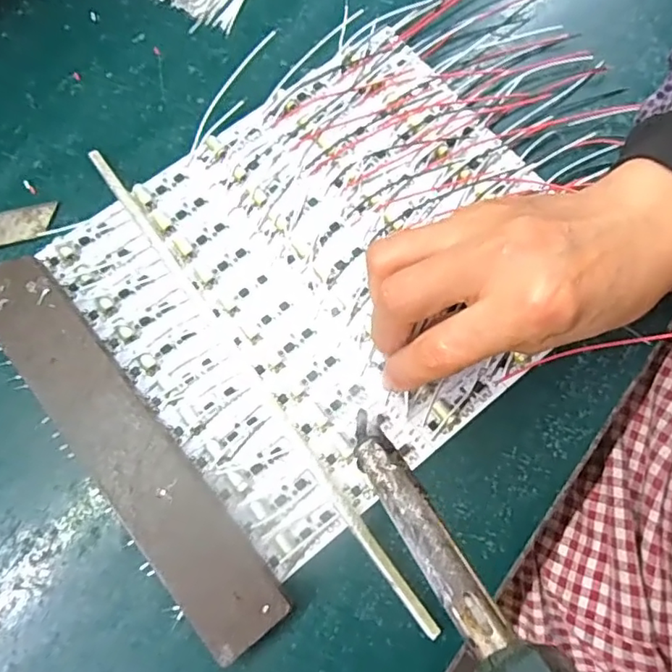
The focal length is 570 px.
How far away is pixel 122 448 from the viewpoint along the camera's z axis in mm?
243

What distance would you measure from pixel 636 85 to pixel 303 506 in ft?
0.96

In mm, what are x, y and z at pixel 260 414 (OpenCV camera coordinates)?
(-35, 36, 264)

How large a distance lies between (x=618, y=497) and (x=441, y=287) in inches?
7.90

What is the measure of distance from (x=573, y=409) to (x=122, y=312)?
220 millimetres

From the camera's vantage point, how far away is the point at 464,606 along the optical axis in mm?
165

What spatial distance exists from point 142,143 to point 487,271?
0.20 meters

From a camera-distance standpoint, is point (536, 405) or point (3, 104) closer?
point (536, 405)

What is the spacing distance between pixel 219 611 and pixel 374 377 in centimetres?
11.9

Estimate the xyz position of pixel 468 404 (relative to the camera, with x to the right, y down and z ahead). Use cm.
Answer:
(6.2, 3.2, 26.8)

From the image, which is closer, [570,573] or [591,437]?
[591,437]

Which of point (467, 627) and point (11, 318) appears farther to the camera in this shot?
point (11, 318)

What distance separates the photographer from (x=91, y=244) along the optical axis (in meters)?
0.29

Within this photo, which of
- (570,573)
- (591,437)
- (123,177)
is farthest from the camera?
(570,573)

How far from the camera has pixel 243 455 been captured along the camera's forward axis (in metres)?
0.26

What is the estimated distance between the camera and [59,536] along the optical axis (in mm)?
247

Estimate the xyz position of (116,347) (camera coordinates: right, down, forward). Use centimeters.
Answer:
(-10.3, 0.5, 26.9)

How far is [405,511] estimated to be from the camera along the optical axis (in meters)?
0.19

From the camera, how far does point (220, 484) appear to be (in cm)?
25.5

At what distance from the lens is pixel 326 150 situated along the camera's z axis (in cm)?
30.1

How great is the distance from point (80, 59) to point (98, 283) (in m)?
0.14

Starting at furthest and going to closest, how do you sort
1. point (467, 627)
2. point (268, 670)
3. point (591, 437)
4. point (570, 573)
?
point (570, 573) > point (591, 437) > point (268, 670) > point (467, 627)

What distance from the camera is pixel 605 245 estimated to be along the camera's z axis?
21.4cm
